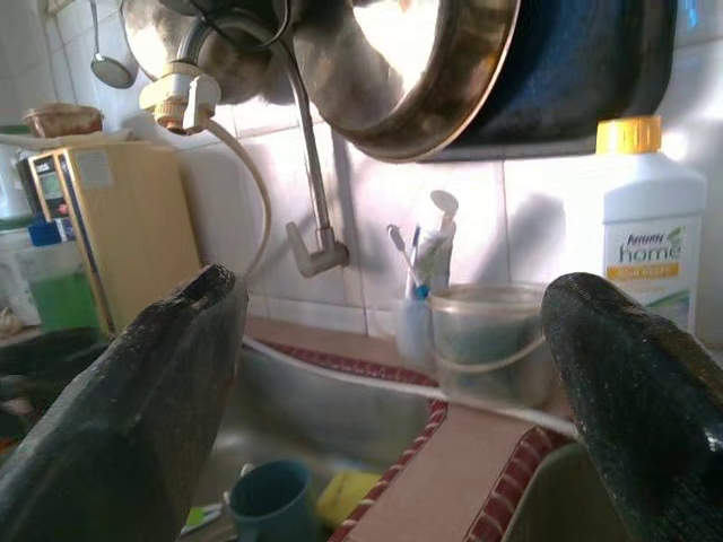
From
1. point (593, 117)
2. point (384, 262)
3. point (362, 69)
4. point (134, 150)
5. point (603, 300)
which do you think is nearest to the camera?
point (603, 300)

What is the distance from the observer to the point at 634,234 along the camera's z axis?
30.6 cm

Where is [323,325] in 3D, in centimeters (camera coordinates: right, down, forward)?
(-5.7, 8.7, 64.3)

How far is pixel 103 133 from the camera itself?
0.75 m

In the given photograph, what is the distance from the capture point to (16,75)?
1008 millimetres

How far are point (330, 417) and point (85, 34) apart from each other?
0.81 meters

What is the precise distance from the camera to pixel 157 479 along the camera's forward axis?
2.38 inches

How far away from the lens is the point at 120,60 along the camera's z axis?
0.76 metres

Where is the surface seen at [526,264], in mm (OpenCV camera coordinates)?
(163, 0, 451)

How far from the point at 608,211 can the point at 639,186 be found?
0.02 metres

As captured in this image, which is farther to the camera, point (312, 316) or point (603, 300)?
point (312, 316)

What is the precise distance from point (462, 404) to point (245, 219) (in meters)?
0.44

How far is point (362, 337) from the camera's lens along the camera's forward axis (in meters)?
0.59

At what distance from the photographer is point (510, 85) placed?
36.4 cm

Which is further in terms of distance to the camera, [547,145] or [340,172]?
[340,172]

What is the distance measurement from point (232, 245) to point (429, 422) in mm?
453

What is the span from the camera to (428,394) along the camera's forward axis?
42.8cm

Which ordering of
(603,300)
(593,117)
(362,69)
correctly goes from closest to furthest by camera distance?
(603,300) < (593,117) < (362,69)

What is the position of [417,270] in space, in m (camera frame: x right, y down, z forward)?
(0.052, 0.006, 0.440)

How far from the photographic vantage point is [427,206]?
1.334 feet

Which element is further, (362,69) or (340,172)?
(340,172)

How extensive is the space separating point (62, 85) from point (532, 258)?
96.9 cm

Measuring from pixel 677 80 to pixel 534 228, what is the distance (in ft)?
0.52
